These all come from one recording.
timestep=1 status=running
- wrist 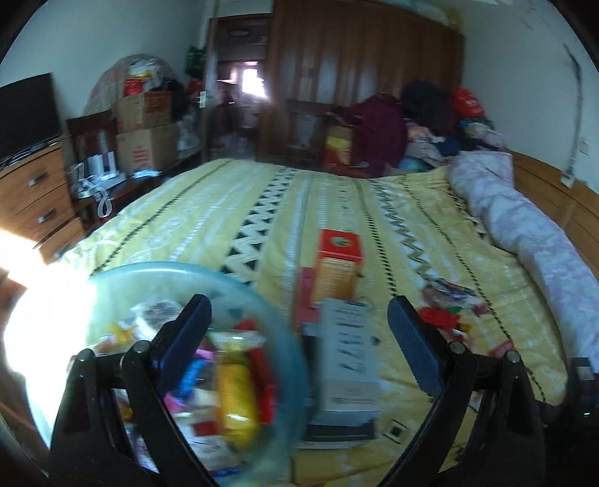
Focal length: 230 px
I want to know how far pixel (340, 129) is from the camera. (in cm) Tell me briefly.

I'd say 156.0 centimeters.

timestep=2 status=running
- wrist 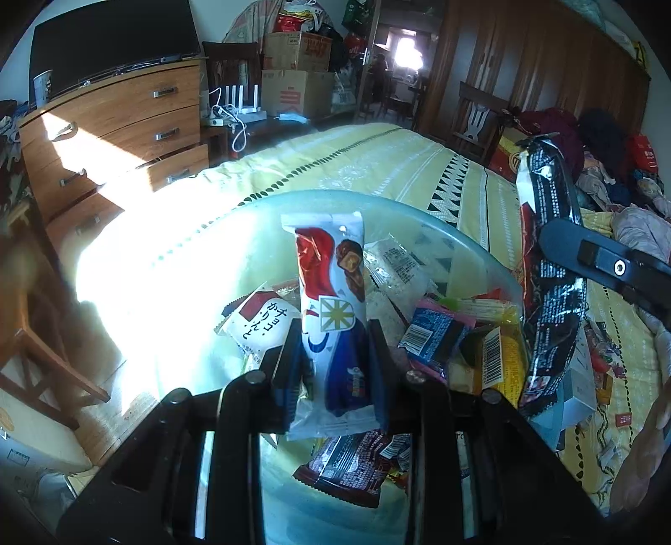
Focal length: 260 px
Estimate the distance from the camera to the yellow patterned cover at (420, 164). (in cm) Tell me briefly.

Depth: 78.6 centimeters.

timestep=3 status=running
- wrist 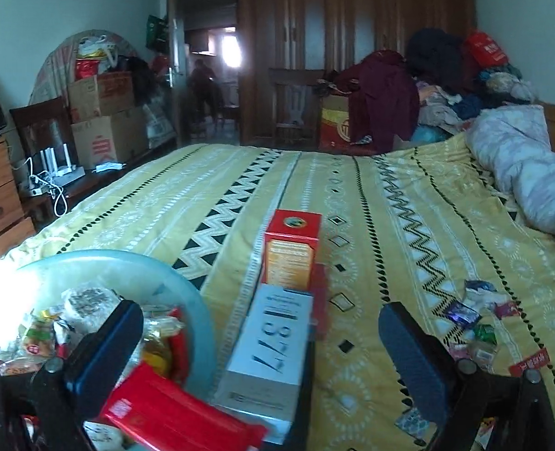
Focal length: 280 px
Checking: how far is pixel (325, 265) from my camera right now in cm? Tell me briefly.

About 55.6 centimeters.

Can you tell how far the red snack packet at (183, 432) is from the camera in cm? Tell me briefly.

Maybe 13.9 centimeters.

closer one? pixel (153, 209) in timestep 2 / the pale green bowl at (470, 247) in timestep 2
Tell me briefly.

The pale green bowl at (470, 247) in timestep 2 is nearer.

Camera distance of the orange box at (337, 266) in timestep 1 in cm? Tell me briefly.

The depth is 37.0 centimeters.

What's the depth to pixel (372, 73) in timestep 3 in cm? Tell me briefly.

145.7 centimeters or so.

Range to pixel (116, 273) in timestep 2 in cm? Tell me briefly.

Pixel (116, 273) in timestep 2 sits about 28.6 centimeters away.

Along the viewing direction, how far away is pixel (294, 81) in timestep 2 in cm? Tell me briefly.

121.9 centimeters.

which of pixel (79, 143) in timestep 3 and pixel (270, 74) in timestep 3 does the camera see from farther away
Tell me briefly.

Pixel (270, 74) in timestep 3 is more distant.

